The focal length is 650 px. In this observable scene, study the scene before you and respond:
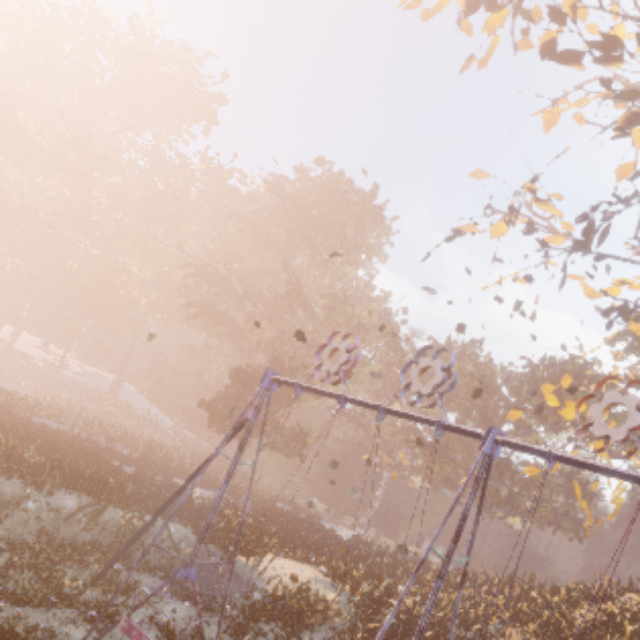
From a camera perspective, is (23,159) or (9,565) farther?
(23,159)

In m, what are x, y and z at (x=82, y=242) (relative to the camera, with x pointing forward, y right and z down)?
(67.03, -22.23, -6.64)

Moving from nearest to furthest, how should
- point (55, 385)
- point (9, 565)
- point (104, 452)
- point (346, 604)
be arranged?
point (9, 565) < point (346, 604) < point (104, 452) < point (55, 385)

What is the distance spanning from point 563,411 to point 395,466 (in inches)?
1455

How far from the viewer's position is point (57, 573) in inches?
600

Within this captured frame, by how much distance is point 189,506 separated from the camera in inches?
1010

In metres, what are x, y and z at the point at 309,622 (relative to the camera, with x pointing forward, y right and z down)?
(17.23, -0.25, 8.49)

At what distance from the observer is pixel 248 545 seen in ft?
73.2

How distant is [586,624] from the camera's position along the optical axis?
754 inches

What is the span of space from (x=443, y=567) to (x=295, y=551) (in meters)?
15.8

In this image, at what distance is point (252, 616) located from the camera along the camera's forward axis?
1708 centimetres

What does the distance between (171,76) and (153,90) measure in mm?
2203

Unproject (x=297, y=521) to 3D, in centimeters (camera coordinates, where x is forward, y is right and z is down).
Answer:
(3713, -118, 1197)

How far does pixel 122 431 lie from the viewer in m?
46.2

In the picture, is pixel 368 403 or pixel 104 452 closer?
pixel 368 403

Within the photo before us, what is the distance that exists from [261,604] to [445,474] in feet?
110

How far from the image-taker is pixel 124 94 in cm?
6437

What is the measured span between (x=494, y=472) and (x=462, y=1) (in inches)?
1252

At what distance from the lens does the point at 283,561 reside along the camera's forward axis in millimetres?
22966

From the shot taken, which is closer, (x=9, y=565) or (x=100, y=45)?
(x=9, y=565)

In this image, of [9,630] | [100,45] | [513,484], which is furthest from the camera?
[100,45]

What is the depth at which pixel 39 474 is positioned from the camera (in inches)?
845

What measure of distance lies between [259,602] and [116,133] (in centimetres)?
5954
